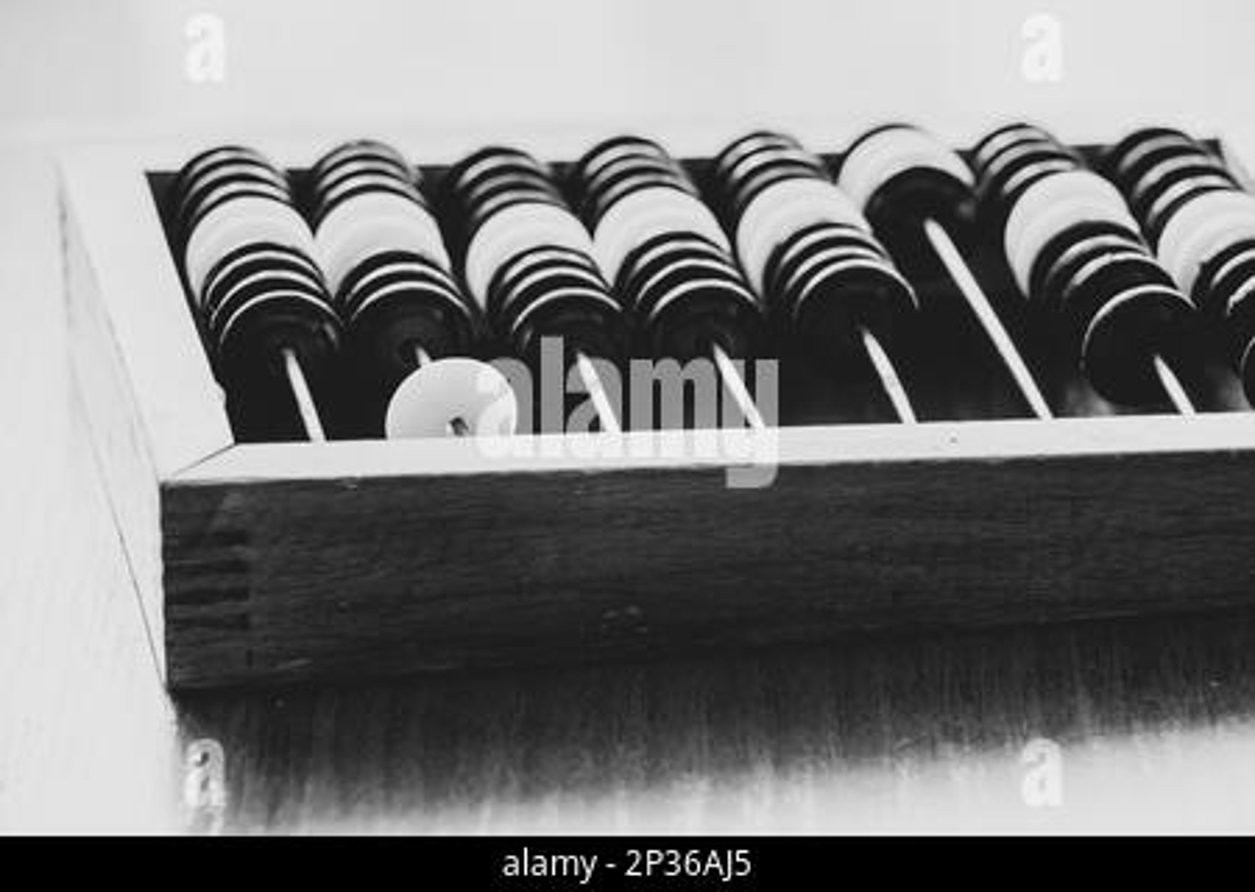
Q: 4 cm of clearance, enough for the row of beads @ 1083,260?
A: yes
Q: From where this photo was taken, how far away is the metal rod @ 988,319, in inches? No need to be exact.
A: The camera is 25 in from the metal rod @ 988,319.
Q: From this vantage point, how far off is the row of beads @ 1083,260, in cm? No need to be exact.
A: The row of beads @ 1083,260 sits about 64 cm away.
